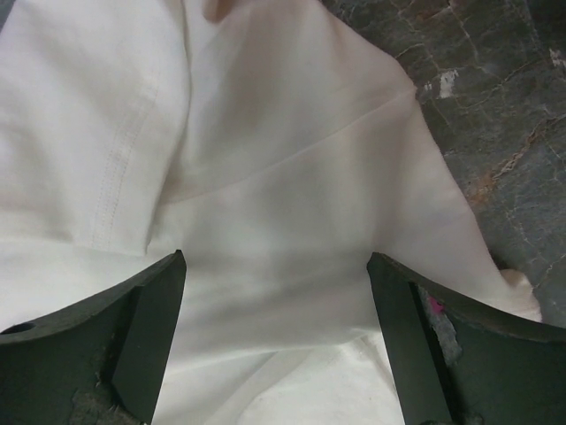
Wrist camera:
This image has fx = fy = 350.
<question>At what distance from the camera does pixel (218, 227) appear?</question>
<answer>14.6 centimeters</answer>
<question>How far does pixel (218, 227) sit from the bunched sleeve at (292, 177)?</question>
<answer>3.8 centimeters</answer>
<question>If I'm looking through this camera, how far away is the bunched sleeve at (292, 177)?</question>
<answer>13.9 centimeters</answer>
